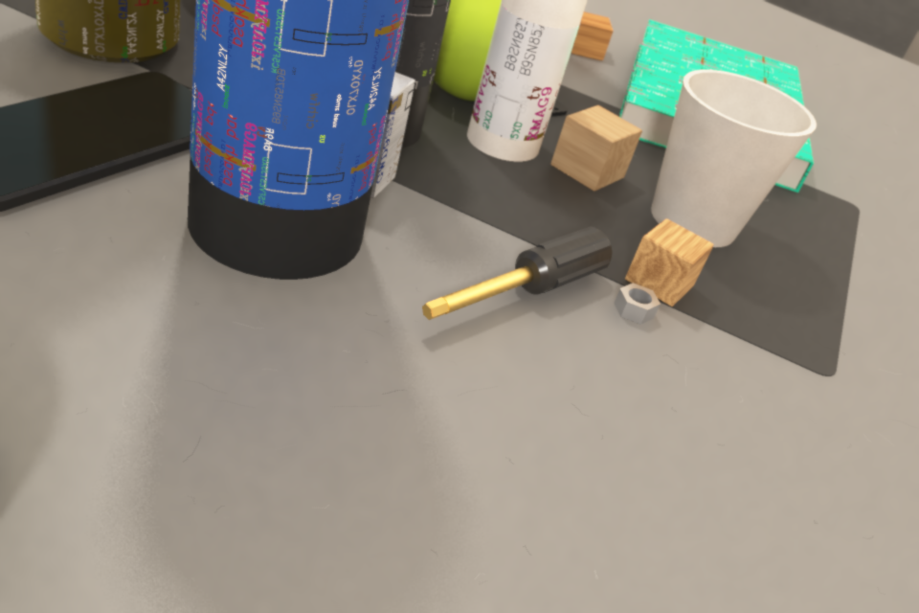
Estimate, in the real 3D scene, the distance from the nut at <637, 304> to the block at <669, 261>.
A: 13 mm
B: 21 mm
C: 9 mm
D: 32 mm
D
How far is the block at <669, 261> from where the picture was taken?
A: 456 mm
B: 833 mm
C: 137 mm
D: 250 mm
A
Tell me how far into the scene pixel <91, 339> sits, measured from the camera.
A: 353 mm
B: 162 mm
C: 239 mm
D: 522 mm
A
